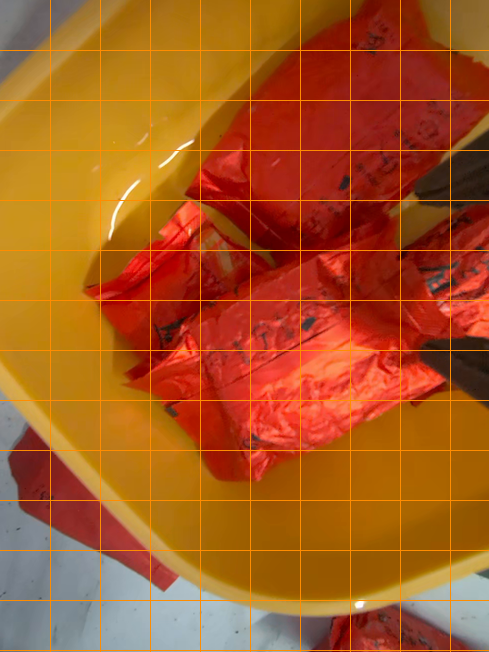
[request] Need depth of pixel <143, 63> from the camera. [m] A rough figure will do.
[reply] 0.08m.
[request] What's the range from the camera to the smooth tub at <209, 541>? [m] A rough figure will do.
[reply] 0.12m.
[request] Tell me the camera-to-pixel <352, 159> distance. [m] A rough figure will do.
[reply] 0.10m.
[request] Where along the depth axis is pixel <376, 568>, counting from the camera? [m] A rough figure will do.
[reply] 0.11m.
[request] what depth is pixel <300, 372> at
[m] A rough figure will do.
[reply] 0.11m.
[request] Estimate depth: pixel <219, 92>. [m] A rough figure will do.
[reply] 0.11m.
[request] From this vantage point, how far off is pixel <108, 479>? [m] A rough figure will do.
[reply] 0.10m.
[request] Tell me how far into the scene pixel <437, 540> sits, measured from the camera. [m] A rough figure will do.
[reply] 0.11m.
